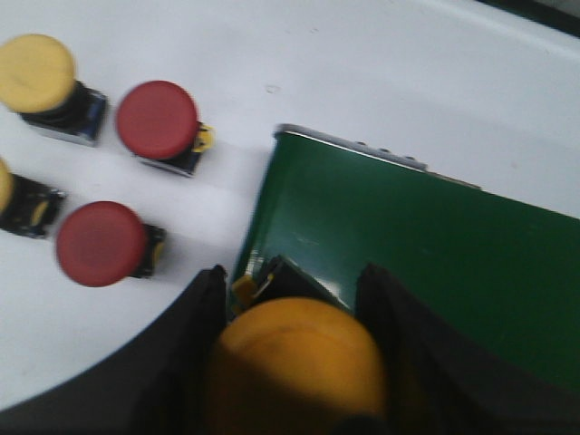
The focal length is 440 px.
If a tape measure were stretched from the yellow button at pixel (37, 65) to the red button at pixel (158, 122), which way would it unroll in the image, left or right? right
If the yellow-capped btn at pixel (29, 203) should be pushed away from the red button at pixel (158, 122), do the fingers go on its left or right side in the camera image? right
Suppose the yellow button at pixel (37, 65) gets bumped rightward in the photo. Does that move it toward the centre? yes
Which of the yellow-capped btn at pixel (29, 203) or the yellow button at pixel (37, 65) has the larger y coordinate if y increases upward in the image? the yellow button
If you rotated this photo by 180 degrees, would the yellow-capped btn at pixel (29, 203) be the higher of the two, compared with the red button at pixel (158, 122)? yes
